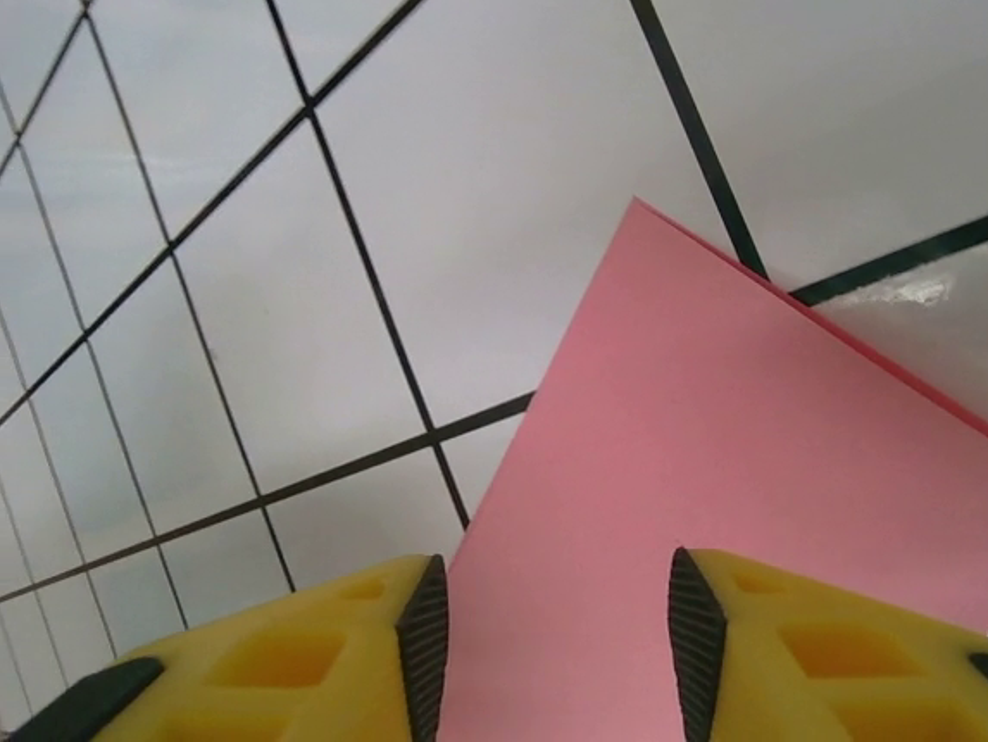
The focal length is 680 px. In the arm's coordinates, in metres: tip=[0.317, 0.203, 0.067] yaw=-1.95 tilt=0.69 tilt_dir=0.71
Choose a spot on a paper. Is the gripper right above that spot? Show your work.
Paper: at (700, 415)
Going straight down, the gripper lands at: (724, 464)
Offset right in the image ~ -0.005 m
Offset up in the image ~ 0.010 m
Image right, in the arm's axes = (cos(yaw), sin(yaw)) = (cos(-1.95), sin(-1.95)) = (-0.370, -0.929)
Image up, in the arm's axes = (-sin(yaw), cos(yaw)) = (0.929, -0.370)
Move = offset right * image right + offset up * image up = -0.005 * (-0.370, -0.929) + 0.010 * (0.929, -0.370) = (0.011, 0.001) m
Goal = tip + move = (0.317, 0.203) + (0.011, 0.001) = (0.328, 0.204) m
Distance to move = sqrt(0.011**2 + 0.001**2) = 0.011 m
Lined up (within 0.02 m)? 0.011 < 0.02, so yes
